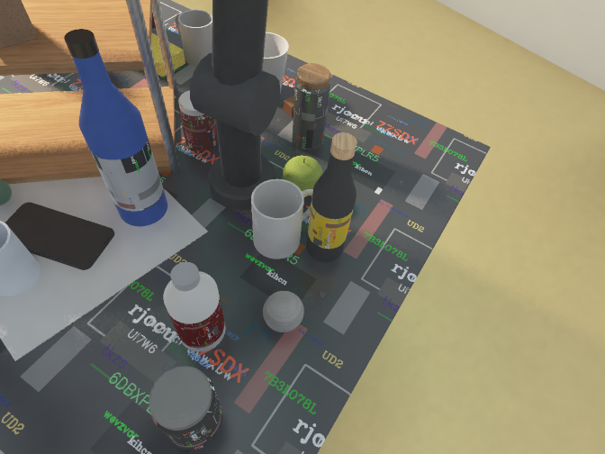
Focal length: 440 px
From the viewpoint of this photo, the surface at (250, 321) is 24.6 inches away.
Depth-wise, of the bottle near (116, 137) and the surface at (585, 13), the nearer is the bottle near (116, 137).
The camera is separated from the mug near (195, 36) by 35.6 inches.
Seen from the camera, the surface at (148, 67) lies at a depth of 23.7 inches.
The estimated depth of the surface at (343, 227) from the camera is 24.4 inches.
